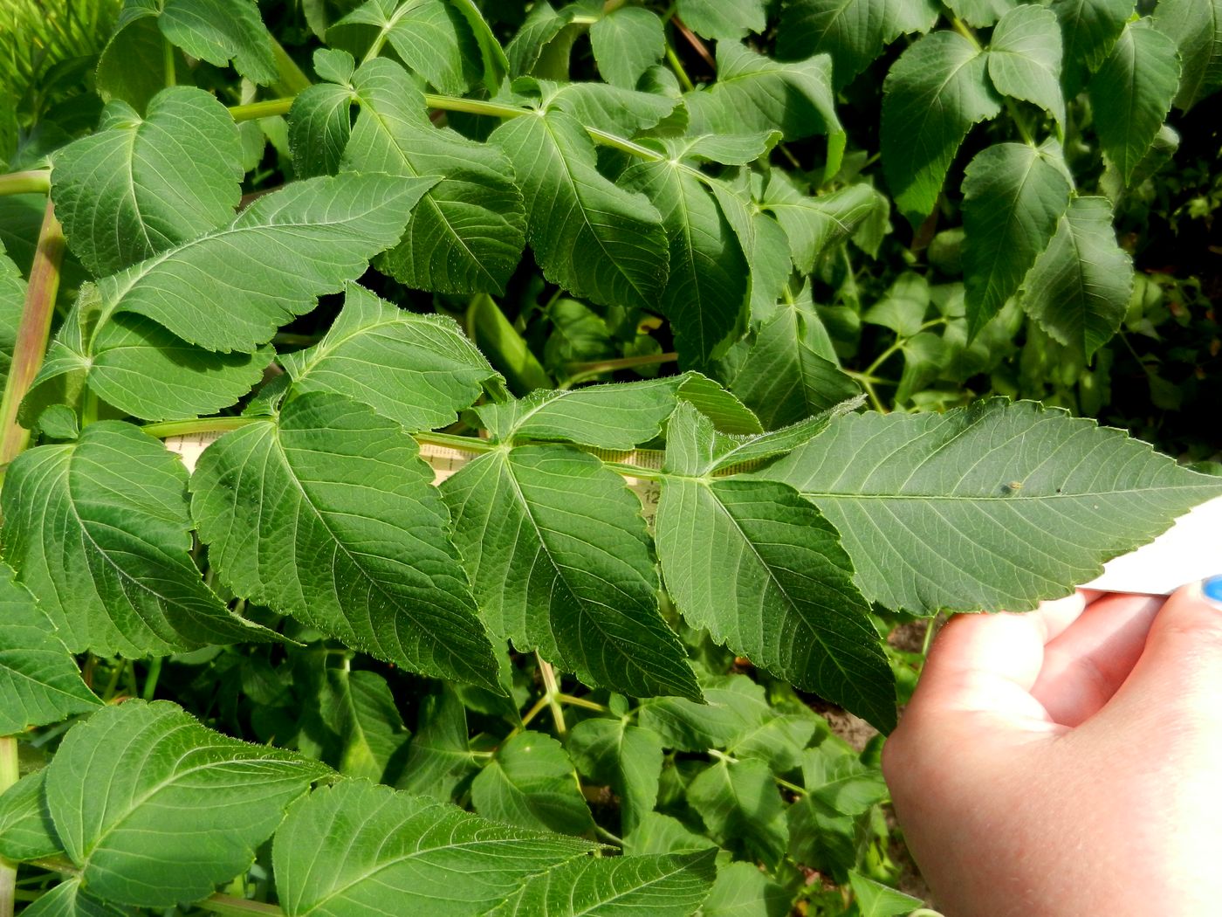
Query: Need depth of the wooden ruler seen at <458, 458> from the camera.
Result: 29.5 centimetres
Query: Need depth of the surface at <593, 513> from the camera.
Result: 24.9 centimetres
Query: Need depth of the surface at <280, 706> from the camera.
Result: 39.4 centimetres
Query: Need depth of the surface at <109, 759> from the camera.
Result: 23.4 centimetres
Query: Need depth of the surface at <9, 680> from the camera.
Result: 23.5 centimetres
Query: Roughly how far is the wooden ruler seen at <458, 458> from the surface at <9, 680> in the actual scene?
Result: 10.3 centimetres
